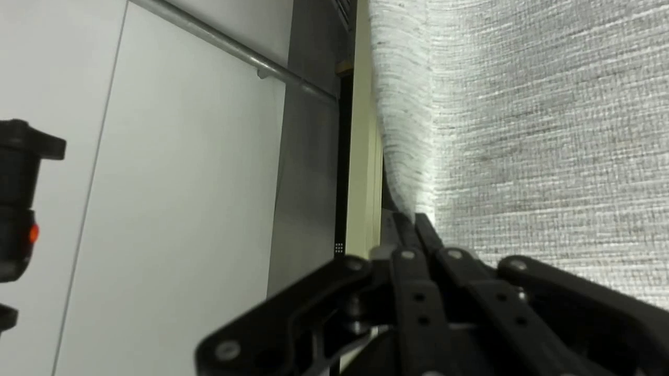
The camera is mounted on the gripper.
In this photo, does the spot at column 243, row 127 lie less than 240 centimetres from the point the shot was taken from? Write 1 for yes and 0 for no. 1
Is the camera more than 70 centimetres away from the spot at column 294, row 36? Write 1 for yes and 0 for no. 1
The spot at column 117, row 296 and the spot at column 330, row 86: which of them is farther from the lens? The spot at column 330, row 86
